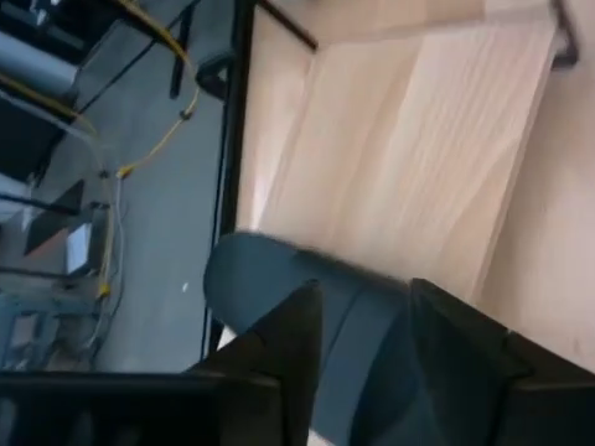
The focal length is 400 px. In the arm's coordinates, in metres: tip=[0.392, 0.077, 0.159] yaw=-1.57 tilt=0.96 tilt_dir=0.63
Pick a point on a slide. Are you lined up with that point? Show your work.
Slide: pixel (360, 359)
Where the gripper would land if lowered straight down: (540, 341)
Gap right in the image ≈ -0.059 m
Gap up in the image ≈ -0.011 m
Image right, in the arm's axes = (cos(yaw), sin(yaw)) = (cos(-1.57), sin(-1.57)) = (0.001, -1.000)
Image up, in the arm's axes = (-sin(yaw), cos(yaw)) = (1.000, 0.001)
Move = gap right × image right + gap up × image up = -0.059 × (0.001, -1.000) + (-0.011) × (1.000, 0.001) = (-0.011, 0.059) m
New position = tip + move = (0.392, 0.077) + (-0.011, 0.059) = (0.381, 0.136) m
Length of the move = √((-0.011)² + 0.059²) = 0.060 m
Lined up (within 0.02 m)? 0.060 ≥ 0.02, so no
